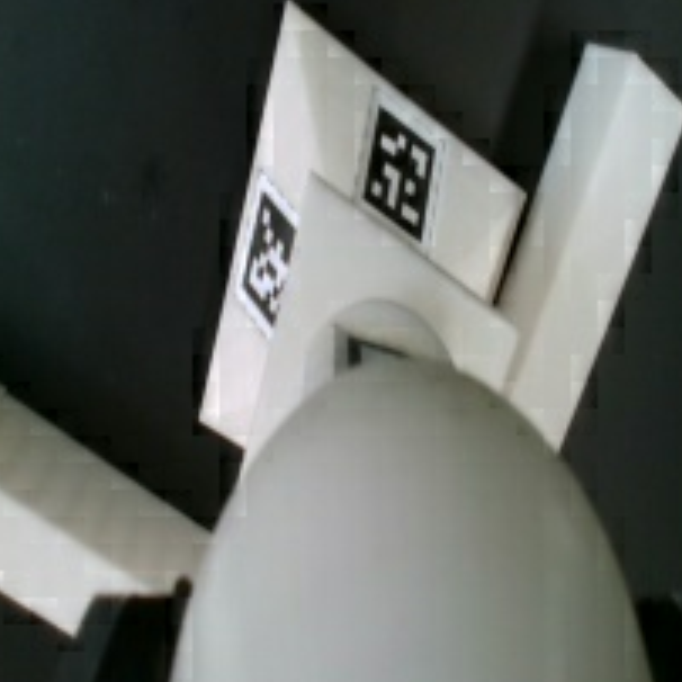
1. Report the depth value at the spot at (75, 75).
Around 17.5 cm.
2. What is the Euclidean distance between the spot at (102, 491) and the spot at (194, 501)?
Around 3.1 cm.
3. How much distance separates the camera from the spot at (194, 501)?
Roughly 20.5 cm.
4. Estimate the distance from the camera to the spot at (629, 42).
I'd estimate 17.6 cm.
